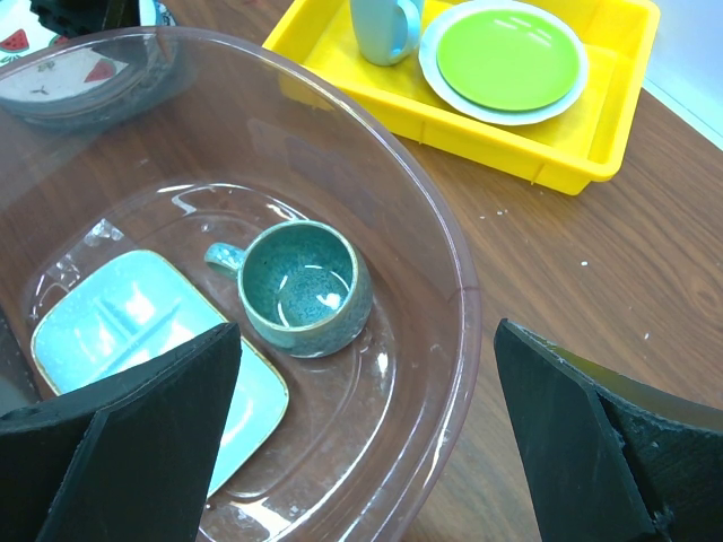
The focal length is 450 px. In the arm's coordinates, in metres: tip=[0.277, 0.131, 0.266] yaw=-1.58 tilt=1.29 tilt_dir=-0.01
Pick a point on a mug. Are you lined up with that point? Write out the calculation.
Mug: pixel (303, 288)
Spot straight below the gripper: (367, 415)
Gap right in the image ~ -0.058 m
Gap up in the image ~ 0.107 m
Image right, in the arm's axes = (cos(yaw), sin(yaw)) = (cos(-1.58), sin(-1.58)) = (-0.009, -1.000)
Image up, in the arm's axes = (-sin(yaw), cos(yaw)) = (1.000, -0.009)
Move = gap right * image right + gap up * image up = -0.058 * (-0.009, -1.000) + 0.107 * (1.000, -0.009) = (0.108, 0.057) m
New position = tip + move = (0.277, 0.131) + (0.108, 0.057) = (0.385, 0.188) m
Length of the move = sqrt(0.108**2 + 0.057**2) = 0.122 m
Lined up (within 0.02 m)? 0.122 >= 0.02, so no
